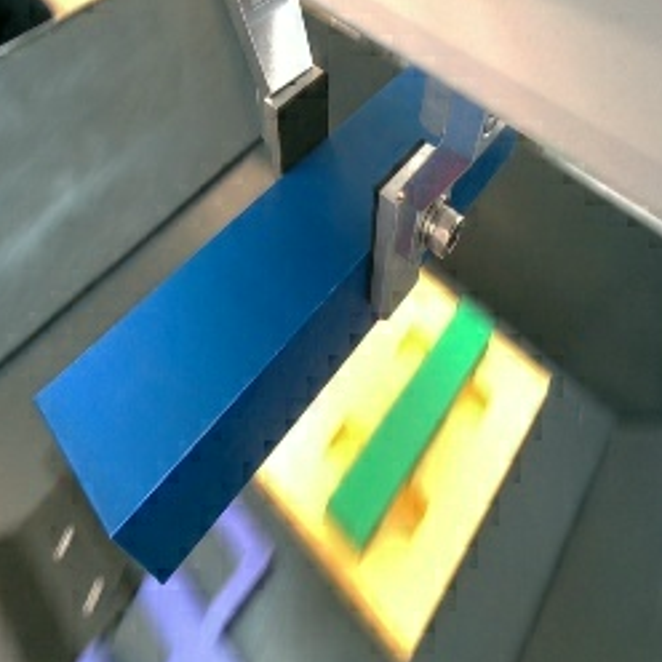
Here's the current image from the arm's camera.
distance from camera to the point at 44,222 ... 18.6 inches
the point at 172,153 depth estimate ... 21.8 inches
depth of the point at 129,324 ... 4.9 inches
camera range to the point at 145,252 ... 20.9 inches
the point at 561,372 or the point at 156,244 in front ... The point at 561,372
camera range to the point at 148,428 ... 4.3 inches
